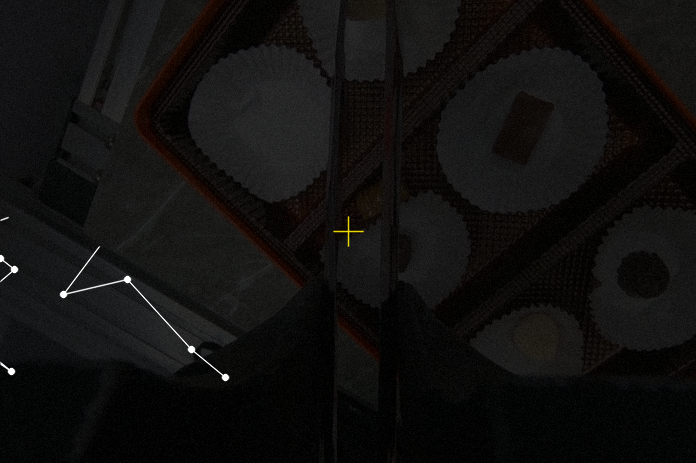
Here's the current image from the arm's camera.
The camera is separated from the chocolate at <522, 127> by nine inches.
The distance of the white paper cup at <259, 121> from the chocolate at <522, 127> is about six inches.
